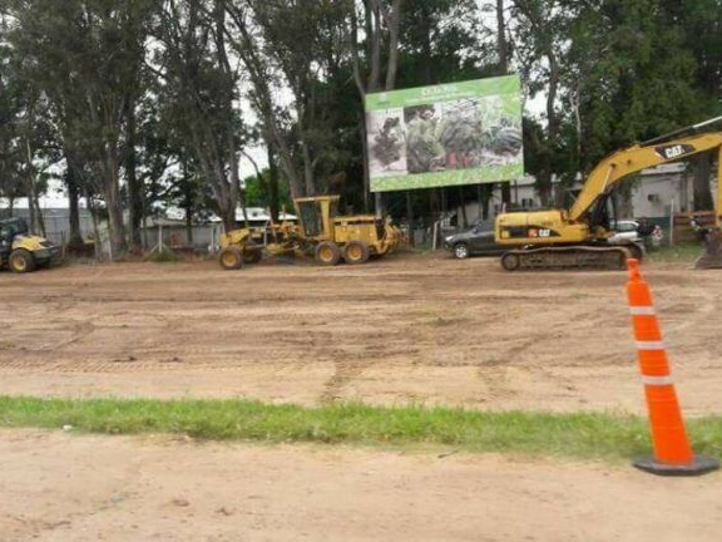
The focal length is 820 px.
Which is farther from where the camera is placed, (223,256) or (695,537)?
(223,256)

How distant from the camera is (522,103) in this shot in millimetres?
34928

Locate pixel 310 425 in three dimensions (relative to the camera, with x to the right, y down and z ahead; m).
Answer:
(-0.40, 1.23, 6.51)

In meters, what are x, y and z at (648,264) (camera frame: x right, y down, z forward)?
(9.01, -0.22, 25.30)

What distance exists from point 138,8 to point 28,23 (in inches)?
176

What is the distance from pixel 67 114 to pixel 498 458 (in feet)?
122

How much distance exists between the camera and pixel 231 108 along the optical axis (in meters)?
39.3

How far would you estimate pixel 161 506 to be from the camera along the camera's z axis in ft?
16.2

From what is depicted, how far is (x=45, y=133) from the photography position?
149 ft

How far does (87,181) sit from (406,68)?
17900 mm

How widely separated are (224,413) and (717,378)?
22.0ft

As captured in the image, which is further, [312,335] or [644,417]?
[312,335]

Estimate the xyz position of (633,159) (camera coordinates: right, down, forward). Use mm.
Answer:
(8279, -3369, 24538)

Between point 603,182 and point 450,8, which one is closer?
point 603,182

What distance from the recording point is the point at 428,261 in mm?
30079

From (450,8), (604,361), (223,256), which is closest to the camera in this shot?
(604,361)

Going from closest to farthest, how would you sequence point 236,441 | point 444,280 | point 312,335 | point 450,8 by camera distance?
1. point 236,441
2. point 312,335
3. point 444,280
4. point 450,8

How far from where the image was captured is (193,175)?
177ft

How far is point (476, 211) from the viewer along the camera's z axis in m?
48.6

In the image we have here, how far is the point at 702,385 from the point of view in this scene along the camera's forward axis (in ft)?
32.9

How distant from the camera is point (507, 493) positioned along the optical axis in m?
4.87

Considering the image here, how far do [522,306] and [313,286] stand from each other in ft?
23.7

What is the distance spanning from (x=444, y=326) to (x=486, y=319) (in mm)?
1041
